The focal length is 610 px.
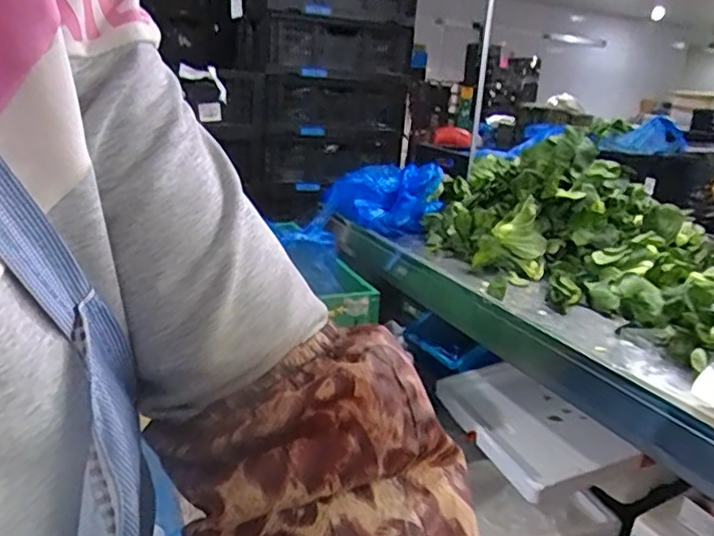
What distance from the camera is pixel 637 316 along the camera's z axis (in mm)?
1043

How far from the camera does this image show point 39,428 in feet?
0.610

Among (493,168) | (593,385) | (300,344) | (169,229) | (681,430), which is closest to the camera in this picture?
(169,229)

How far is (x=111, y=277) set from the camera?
216mm

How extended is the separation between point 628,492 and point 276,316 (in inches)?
54.82

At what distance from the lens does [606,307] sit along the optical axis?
1125 millimetres

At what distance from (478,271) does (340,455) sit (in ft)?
3.812

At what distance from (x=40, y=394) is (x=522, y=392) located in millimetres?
1520

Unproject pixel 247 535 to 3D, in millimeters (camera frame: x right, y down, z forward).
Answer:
(-41, 100, 227)

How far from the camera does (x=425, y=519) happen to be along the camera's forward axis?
0.806 ft

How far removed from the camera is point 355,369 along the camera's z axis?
226mm

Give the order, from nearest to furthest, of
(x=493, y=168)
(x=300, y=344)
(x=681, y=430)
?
(x=300, y=344)
(x=681, y=430)
(x=493, y=168)

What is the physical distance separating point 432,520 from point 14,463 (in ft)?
0.510

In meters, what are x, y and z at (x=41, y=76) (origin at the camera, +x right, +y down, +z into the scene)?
(-0.095, -0.057, 0.182)

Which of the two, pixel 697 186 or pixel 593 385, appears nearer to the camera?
pixel 593 385

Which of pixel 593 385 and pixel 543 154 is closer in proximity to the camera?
pixel 593 385

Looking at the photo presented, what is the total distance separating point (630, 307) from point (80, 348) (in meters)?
1.024

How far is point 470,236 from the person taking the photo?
54.07 inches

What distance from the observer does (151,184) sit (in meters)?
0.215

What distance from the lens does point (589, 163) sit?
1379 millimetres

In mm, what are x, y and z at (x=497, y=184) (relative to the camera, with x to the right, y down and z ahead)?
(370, -219, 1597)

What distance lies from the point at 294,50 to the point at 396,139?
1.769ft

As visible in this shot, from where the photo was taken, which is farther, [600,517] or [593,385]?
[600,517]
